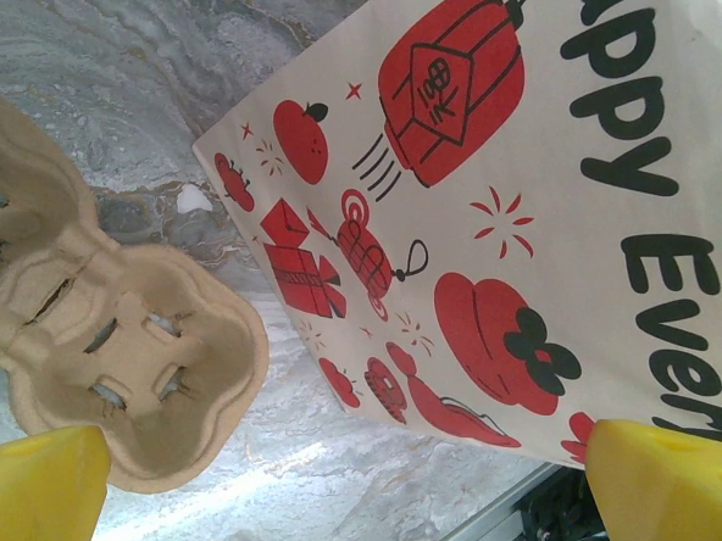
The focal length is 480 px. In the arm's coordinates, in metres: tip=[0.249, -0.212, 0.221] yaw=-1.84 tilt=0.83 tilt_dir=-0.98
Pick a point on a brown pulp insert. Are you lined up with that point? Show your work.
Brown pulp insert: at (118, 339)
Spot straight below the gripper: (130, 380)
Offset right in the picture ≈ -0.007 m
Offset up in the picture ≈ 0.022 m
Picture right, in the arm's axes = (cos(yaw), sin(yaw)) = (cos(-1.84), sin(-1.84)) = (-0.266, -0.964)
Picture up, in the arm's axes = (-sin(yaw), cos(yaw)) = (0.964, -0.266)
Move = offset right * picture right + offset up * picture up = -0.007 * (-0.266, -0.964) + 0.022 * (0.964, -0.266) = (0.023, 0.001) m
Goal = tip + move = (0.249, -0.212) + (0.023, 0.001) = (0.272, -0.211) m
Distance to move = sqrt(0.023^2 + 0.001^2) = 0.023 m
Lined up (within 0.02 m)? 0.023 >= 0.02, so no
